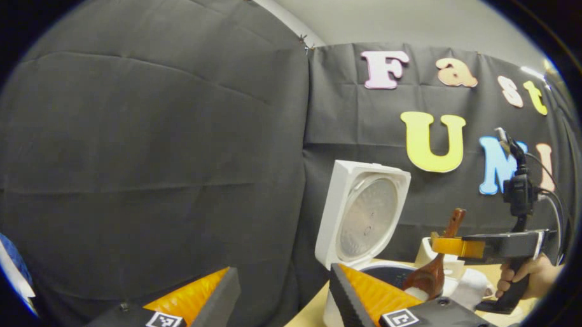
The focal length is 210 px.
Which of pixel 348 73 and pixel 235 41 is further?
pixel 348 73

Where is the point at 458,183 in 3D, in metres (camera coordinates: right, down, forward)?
(0.805, 0.086, 0.726)

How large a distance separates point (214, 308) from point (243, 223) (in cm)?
72.2

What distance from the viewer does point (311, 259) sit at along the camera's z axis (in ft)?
3.22

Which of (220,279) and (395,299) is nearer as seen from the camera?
(395,299)

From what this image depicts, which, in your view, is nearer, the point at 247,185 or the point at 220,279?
the point at 220,279

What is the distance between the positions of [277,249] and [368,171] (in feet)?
2.47

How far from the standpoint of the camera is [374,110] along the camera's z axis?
1005 millimetres

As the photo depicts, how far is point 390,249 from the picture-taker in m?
0.83

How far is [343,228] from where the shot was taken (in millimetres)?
359

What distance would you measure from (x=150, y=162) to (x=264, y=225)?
0.56 meters

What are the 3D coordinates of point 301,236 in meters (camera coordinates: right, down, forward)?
(0.061, 0.447, 1.031)

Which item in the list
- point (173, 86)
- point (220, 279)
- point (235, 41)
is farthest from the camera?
point (235, 41)

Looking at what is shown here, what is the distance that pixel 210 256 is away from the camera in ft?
2.02

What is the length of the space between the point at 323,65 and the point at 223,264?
4.589ft

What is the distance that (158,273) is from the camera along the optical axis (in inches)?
17.59

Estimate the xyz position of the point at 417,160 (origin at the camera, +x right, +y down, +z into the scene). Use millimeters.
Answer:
(610, -27, 844)

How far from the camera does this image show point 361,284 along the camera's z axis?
0.10 m

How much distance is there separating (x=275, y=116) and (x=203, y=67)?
0.43 m

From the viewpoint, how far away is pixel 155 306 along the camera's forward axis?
0.06m

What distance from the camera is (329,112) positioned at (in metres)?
1.12

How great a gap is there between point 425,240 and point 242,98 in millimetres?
946

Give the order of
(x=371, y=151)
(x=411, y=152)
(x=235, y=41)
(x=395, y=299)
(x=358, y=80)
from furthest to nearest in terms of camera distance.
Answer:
1. (x=358, y=80)
2. (x=371, y=151)
3. (x=411, y=152)
4. (x=235, y=41)
5. (x=395, y=299)
